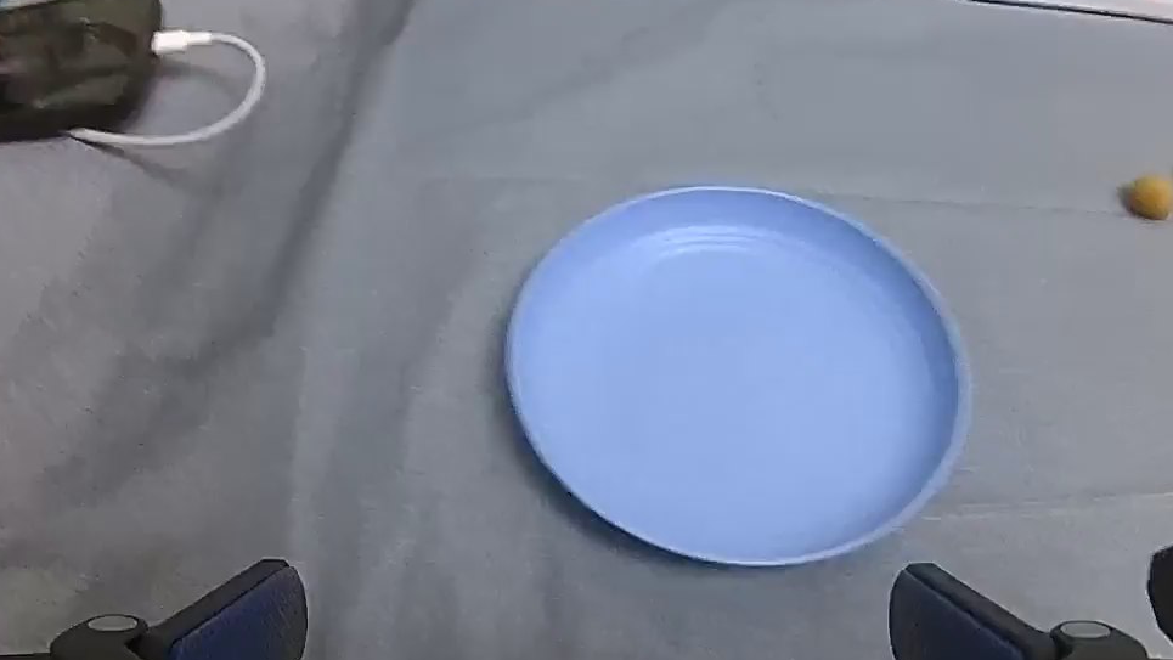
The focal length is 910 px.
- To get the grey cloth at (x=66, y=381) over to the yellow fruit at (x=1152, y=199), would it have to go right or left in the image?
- right
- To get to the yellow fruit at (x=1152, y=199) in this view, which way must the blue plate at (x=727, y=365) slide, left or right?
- right
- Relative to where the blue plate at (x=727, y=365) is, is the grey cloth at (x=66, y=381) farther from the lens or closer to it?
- closer
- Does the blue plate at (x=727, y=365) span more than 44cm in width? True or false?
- false
